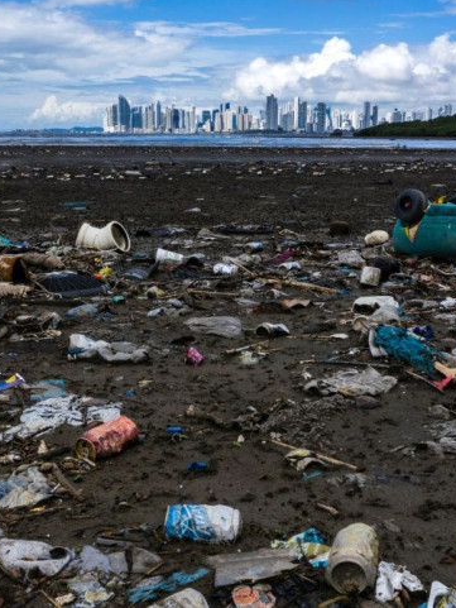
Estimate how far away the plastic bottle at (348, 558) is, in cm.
220.1
